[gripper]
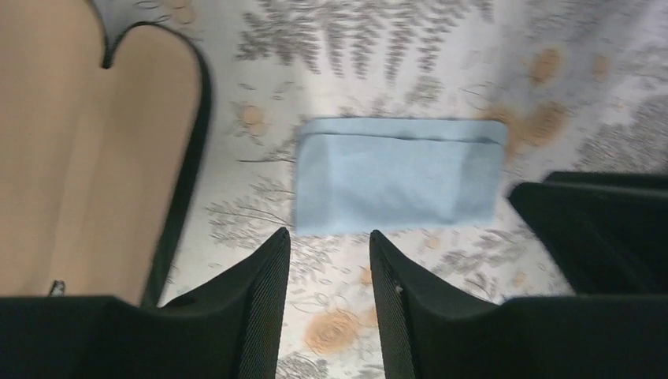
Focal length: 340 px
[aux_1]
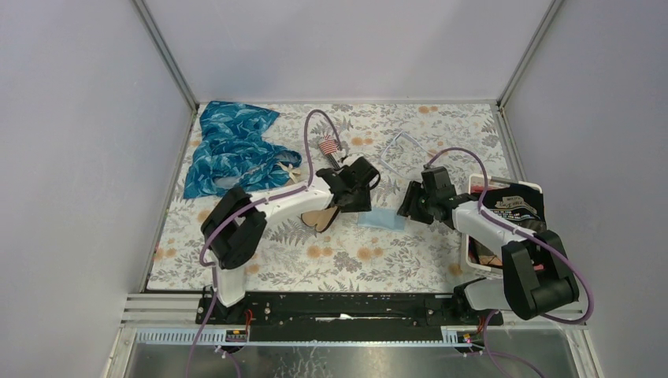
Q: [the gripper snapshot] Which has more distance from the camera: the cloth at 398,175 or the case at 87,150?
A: cloth
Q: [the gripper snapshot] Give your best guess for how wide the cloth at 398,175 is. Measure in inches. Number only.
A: 2.9
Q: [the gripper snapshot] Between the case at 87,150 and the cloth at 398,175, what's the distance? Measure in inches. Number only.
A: 6.5
